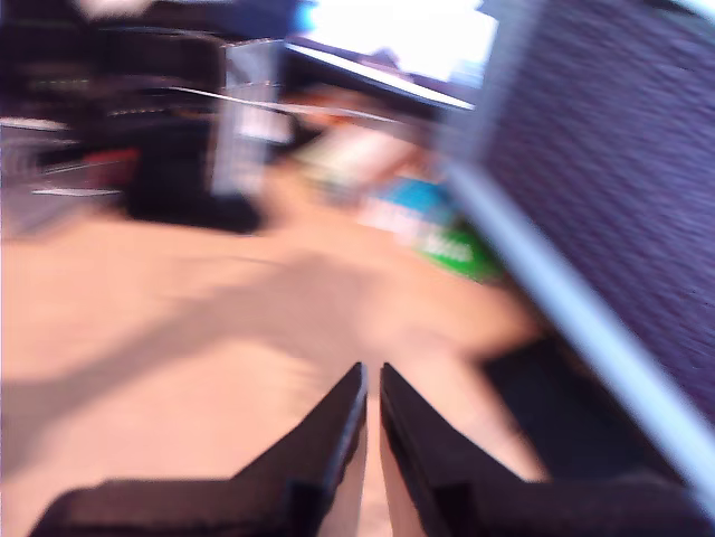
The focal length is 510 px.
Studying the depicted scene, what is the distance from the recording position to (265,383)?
0.526 meters

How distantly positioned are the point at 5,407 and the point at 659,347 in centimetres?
57.8

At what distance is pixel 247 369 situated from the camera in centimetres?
53.5

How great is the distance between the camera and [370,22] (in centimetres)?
57.2

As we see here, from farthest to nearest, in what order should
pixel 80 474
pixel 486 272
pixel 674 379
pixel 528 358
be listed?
pixel 486 272 → pixel 528 358 → pixel 80 474 → pixel 674 379

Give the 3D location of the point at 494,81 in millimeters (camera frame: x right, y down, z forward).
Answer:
(106, -153, 415)

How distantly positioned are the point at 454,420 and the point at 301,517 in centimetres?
47.4

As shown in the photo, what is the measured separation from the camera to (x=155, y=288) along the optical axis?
0.599m

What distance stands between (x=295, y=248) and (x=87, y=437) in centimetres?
30.1

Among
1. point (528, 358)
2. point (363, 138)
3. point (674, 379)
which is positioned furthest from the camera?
point (363, 138)

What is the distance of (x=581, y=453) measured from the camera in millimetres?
488

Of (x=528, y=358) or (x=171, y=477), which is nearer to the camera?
(x=171, y=477)

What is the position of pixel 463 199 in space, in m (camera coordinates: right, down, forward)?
(0.096, -0.067, 0.496)

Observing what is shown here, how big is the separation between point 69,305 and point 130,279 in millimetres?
69

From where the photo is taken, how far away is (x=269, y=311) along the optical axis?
582 mm

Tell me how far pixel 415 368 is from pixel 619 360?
21.6 centimetres

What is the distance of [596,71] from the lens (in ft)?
1.083

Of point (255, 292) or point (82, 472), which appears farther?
point (255, 292)

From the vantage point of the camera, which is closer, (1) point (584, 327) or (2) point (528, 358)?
(1) point (584, 327)

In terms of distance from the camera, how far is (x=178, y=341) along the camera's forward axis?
1.817 feet

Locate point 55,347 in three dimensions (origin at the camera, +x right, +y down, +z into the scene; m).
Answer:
(-0.329, 0.084, 0.544)

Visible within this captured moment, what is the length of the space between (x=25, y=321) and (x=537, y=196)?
548 millimetres

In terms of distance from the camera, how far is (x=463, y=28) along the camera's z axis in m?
0.435
